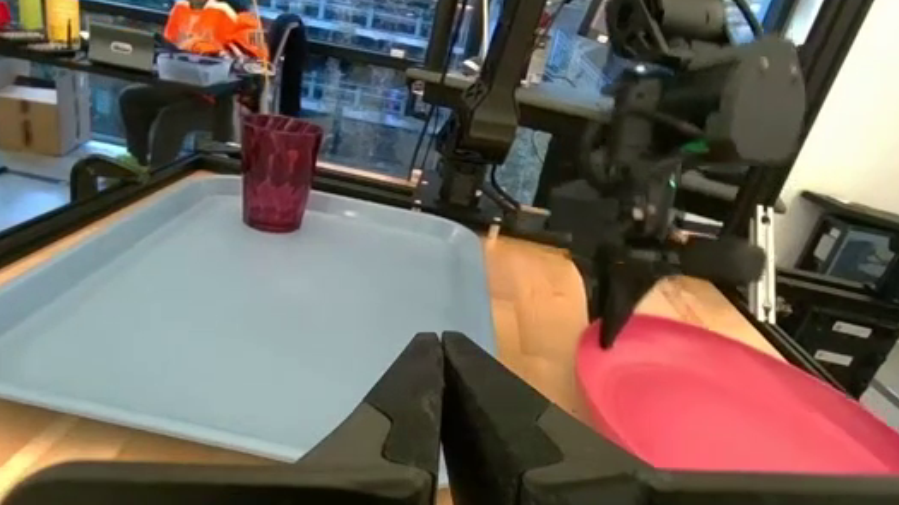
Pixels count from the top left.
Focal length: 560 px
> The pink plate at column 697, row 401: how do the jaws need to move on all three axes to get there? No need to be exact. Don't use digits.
ten inches to the right, eight inches down, eleven inches forward
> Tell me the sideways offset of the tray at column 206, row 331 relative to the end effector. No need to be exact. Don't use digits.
six inches to the left
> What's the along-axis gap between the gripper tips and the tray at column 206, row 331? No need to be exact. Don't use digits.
eleven inches
